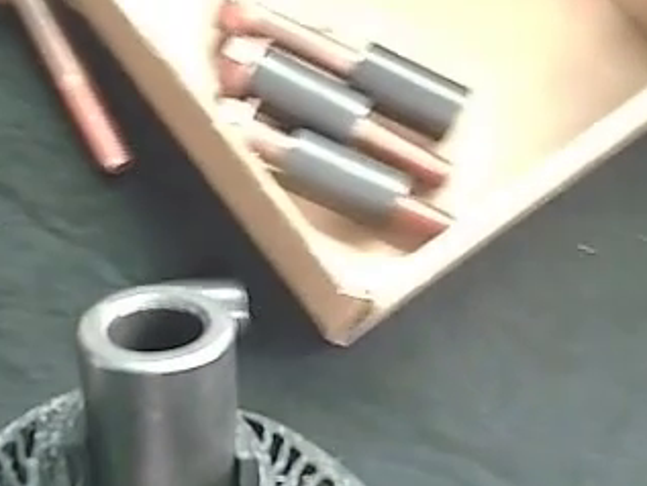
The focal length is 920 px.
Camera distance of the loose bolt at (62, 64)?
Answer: about 11.5 inches
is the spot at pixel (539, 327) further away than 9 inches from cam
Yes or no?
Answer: yes
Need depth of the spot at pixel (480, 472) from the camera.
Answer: about 10.9 inches
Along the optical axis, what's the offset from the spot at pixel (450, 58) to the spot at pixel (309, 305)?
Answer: about -2.0 inches
